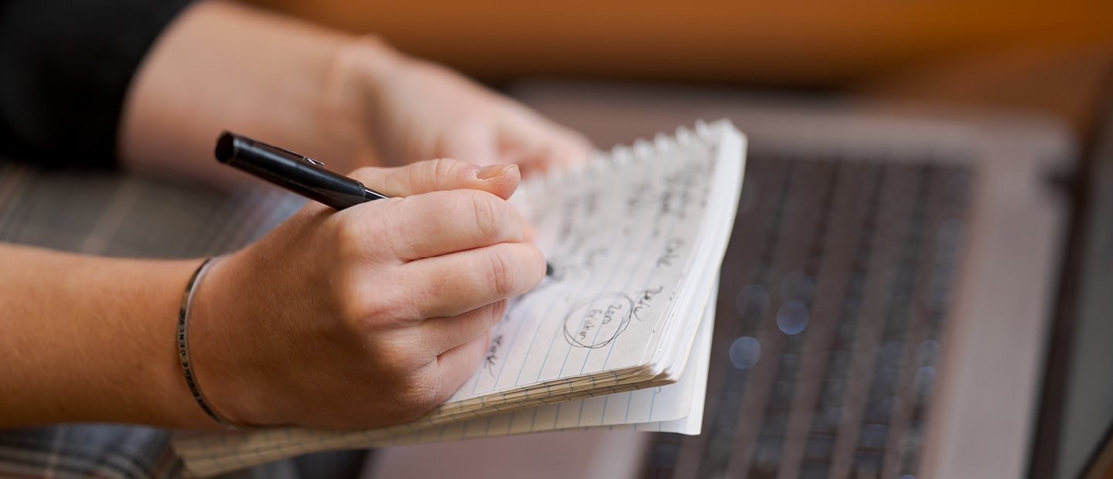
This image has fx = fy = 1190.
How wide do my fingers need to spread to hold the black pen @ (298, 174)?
1.2 cm
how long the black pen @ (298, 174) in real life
12.6 cm
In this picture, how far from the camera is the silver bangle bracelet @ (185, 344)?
46.8 cm
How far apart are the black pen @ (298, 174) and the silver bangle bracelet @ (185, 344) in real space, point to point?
9.7 cm
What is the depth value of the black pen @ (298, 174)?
42.0 cm
